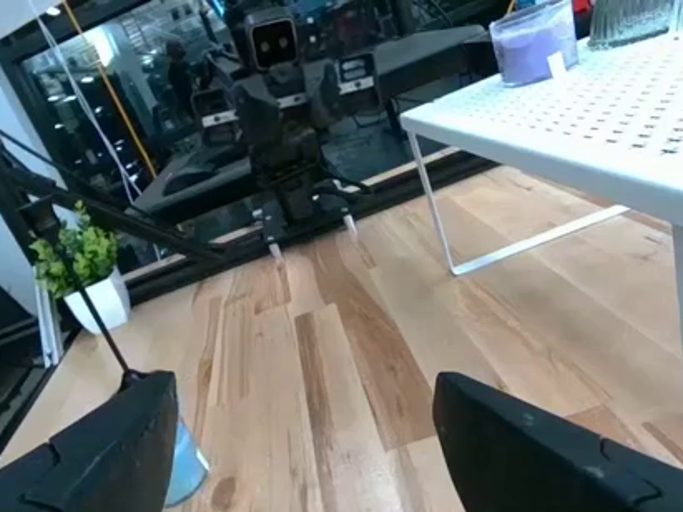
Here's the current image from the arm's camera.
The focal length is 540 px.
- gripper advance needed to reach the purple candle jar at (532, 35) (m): 0.300
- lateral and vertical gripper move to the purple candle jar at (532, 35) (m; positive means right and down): (+0.167, -0.095)
